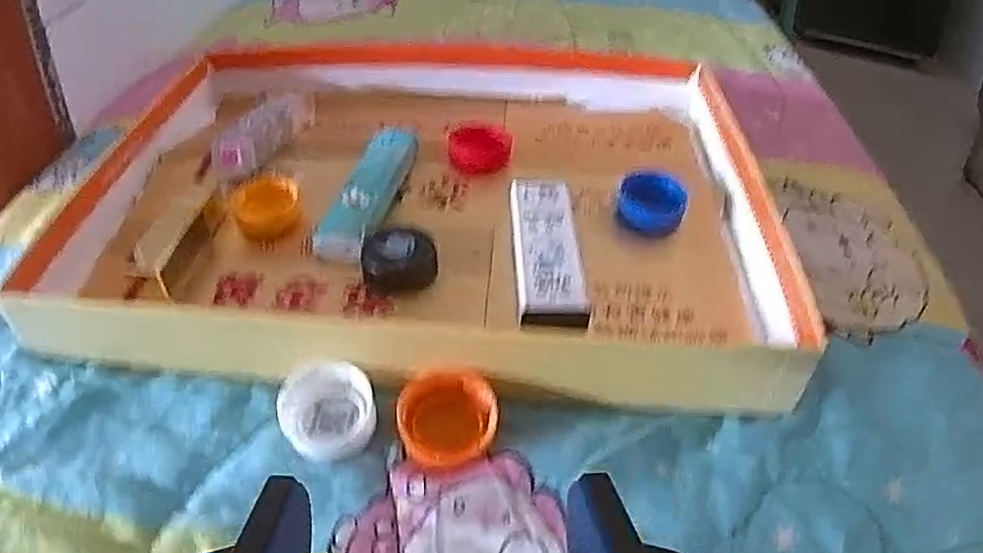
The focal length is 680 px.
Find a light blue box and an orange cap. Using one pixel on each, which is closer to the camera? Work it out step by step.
Light blue box: at (365, 190), depth ≈ 29.1 cm
Orange cap: at (446, 418), depth ≈ 21.5 cm
Compare the depths: 21.5 < 29.1
Closer to the camera: orange cap
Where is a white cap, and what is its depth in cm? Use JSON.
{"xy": [326, 412], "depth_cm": 21.6}
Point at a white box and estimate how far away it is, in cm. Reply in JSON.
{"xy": [546, 248], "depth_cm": 26.2}
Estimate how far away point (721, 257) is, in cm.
27.7
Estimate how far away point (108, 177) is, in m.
0.30
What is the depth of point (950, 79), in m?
1.83
